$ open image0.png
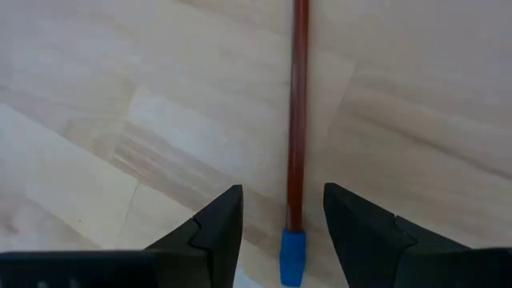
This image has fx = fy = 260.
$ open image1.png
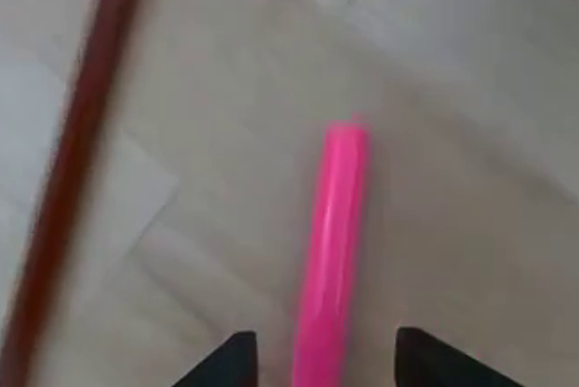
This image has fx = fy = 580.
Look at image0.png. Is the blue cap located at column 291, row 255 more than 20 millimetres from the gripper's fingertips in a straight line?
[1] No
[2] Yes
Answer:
2
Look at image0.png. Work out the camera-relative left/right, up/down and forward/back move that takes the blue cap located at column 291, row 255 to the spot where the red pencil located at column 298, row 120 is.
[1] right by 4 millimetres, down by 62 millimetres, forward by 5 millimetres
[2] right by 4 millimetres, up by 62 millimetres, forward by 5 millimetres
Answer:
2
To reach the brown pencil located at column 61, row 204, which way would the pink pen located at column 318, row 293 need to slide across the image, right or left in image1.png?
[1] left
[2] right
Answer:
1
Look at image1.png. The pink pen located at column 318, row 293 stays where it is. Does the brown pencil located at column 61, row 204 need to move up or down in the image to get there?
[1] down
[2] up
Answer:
1
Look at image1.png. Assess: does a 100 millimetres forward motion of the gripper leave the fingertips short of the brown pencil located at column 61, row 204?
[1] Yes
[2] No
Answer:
2
